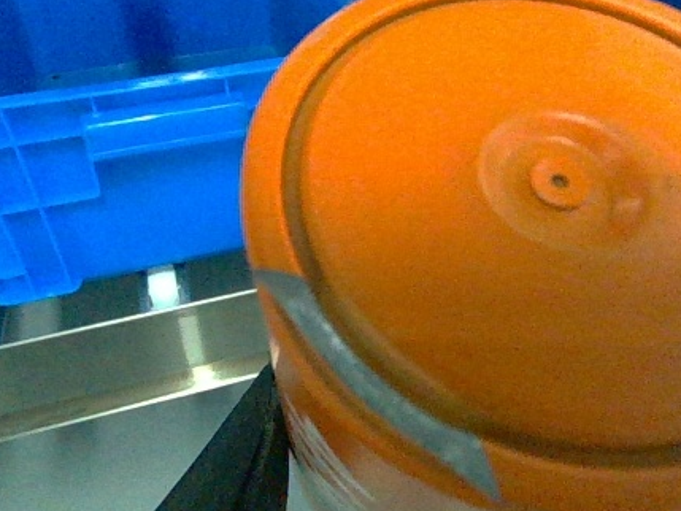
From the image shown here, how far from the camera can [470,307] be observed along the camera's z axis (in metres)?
0.06

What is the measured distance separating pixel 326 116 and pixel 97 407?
477 millimetres

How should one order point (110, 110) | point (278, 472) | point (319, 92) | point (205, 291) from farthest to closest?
point (205, 291) → point (110, 110) → point (278, 472) → point (319, 92)

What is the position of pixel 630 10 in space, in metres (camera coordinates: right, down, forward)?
(0.030, -0.025, 0.063)

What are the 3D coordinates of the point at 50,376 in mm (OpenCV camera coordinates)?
(-201, 84, 447)

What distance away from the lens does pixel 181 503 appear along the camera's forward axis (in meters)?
0.07

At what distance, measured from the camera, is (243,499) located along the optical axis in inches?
2.85

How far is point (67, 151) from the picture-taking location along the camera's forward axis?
402 mm

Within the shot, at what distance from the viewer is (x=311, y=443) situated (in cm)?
7.4

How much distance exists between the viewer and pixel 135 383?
47.8cm

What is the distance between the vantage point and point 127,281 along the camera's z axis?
1.638 ft

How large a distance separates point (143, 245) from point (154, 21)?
0.40 m

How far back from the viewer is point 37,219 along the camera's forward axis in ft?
1.41

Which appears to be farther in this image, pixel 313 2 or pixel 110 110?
pixel 313 2

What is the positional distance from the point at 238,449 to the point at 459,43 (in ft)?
0.18

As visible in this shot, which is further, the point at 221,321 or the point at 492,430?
the point at 221,321

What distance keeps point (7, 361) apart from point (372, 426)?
16.88 inches

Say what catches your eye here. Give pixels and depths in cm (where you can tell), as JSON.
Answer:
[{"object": "rail", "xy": [40, 380], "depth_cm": 44.7}, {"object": "orange cap", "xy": [546, 251]}]
